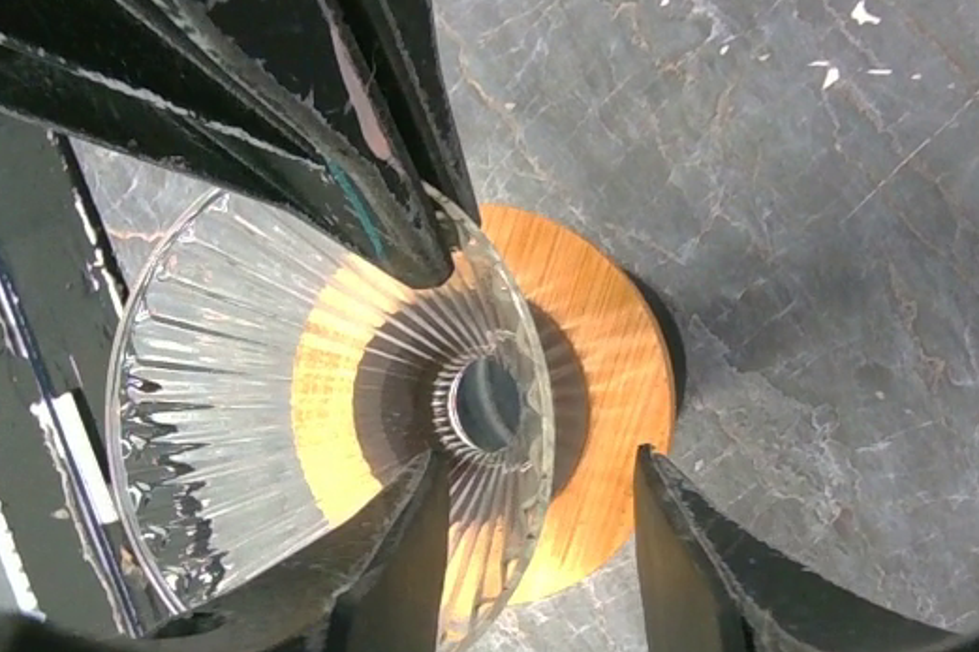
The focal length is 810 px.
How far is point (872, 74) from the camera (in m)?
0.30
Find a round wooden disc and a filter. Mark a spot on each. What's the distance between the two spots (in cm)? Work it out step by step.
Round wooden disc: at (602, 337), depth ≈ 19.2 cm
Filter: at (303, 371), depth ≈ 20.2 cm
Difference across the image ≈ 7.4 cm
Depth difference = 20.2 - 19.2 = 1.0 cm
Total distance = √(difference across the image² + depth difference²) = √(7.4² + 1.0²) = 7.5 cm
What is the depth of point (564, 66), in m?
0.34
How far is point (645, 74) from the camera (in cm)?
32.7
